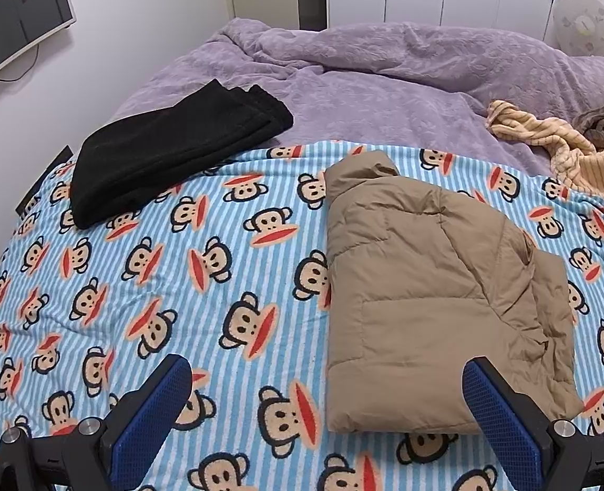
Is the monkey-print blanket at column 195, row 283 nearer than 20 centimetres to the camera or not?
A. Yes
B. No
B.

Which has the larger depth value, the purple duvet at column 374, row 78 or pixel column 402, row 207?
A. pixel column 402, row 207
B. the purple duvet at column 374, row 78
B.

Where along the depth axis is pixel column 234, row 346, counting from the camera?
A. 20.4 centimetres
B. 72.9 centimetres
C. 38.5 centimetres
C.

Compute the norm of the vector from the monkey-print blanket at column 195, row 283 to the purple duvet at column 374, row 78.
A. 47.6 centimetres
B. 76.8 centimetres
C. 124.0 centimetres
B.

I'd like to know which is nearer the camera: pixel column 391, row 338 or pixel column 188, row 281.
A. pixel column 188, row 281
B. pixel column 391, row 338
B.

